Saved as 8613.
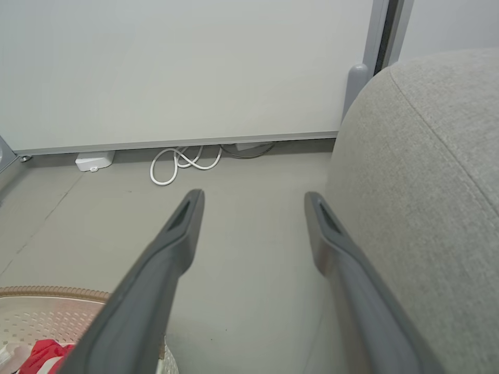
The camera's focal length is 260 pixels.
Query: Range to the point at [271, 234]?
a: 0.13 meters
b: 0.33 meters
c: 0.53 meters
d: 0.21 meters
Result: c
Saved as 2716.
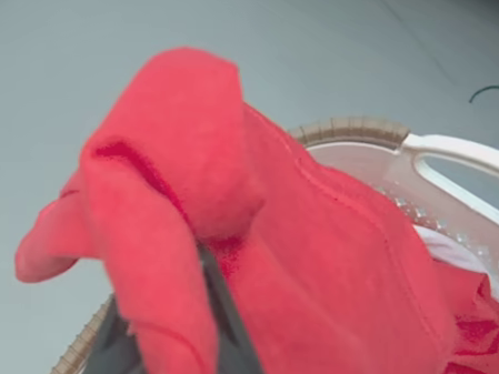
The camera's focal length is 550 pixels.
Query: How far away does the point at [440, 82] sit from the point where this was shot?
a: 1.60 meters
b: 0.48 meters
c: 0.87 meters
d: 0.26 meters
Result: b
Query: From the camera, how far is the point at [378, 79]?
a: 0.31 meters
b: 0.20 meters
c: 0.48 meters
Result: c
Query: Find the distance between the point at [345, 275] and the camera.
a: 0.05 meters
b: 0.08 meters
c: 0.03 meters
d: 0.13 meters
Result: d
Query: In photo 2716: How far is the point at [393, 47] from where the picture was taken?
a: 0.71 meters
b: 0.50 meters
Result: b
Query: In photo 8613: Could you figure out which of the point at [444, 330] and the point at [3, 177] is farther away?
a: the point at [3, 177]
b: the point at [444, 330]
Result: a
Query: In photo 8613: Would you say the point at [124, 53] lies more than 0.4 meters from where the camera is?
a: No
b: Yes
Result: b
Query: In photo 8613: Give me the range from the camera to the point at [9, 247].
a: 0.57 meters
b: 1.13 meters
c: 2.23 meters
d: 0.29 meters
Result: a
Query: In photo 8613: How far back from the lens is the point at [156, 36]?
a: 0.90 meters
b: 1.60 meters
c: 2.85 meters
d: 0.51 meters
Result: d
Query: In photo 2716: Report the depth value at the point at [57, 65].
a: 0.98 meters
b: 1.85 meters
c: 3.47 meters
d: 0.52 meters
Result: d
